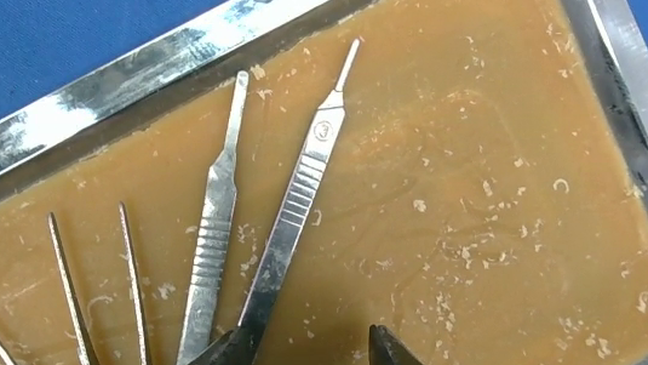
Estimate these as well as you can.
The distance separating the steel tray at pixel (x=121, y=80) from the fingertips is 9.1 cm.
